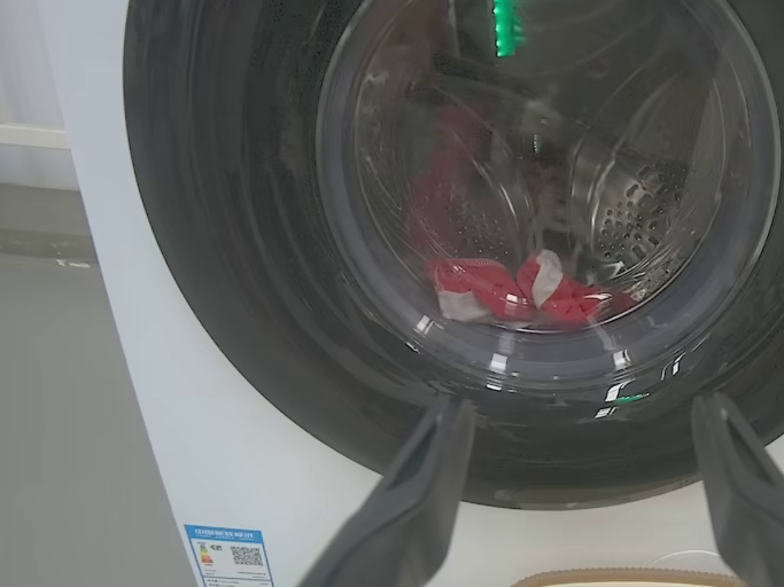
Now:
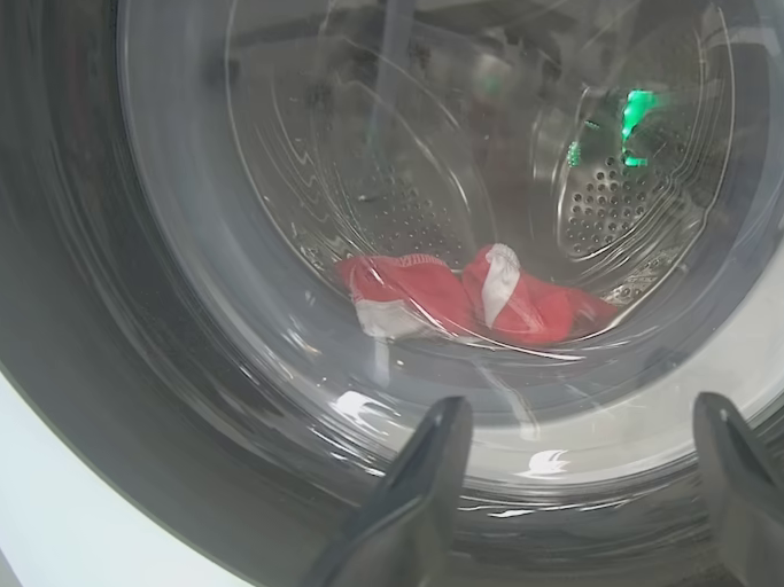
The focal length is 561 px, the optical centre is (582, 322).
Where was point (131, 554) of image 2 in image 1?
[258, 480]
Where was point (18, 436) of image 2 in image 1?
[191, 382]
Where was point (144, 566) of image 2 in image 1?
[266, 491]
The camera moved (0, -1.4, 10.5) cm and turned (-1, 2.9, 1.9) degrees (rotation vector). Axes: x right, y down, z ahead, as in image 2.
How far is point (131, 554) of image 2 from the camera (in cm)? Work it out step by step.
Match in image 1: (258, 480)
Lens distortion: too large to triangulate
Estimated depth ≈ 35.0 cm
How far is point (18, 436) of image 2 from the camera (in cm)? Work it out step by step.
Match in image 1: (191, 382)
Lens distortion: too large to triangulate
Estimated depth ≈ 29.8 cm
